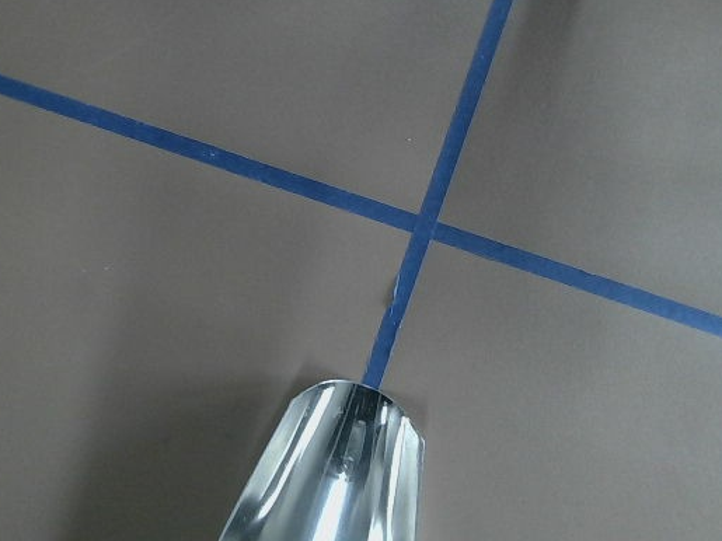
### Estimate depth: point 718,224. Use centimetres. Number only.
34.8

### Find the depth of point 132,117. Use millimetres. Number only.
338

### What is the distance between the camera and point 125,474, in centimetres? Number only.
33.8

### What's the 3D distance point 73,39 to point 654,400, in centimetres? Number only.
36.1

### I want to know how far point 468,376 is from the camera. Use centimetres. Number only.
34.4

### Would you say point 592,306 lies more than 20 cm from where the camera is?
Yes.

